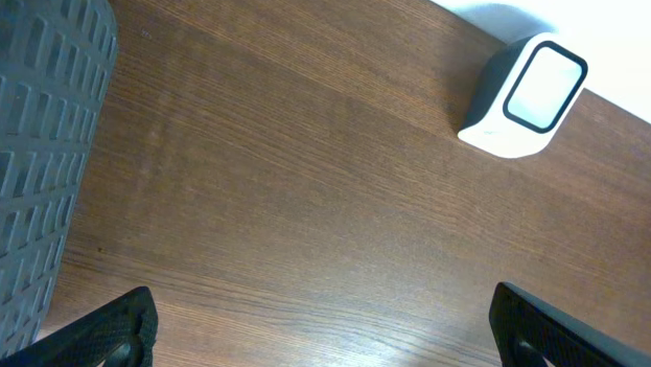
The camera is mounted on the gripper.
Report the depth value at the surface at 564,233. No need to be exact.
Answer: 48 centimeters, roughly.
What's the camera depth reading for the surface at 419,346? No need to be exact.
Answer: Looks like 43 centimeters.
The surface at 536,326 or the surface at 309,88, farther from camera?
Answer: Probably the surface at 309,88.
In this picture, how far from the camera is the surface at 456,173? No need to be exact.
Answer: Roughly 43 centimeters from the viewpoint.
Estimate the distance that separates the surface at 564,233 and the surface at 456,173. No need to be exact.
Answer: I get 20 centimeters.
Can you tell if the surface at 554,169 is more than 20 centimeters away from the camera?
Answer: yes
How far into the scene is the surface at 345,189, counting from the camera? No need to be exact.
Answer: Close to 40 centimeters.
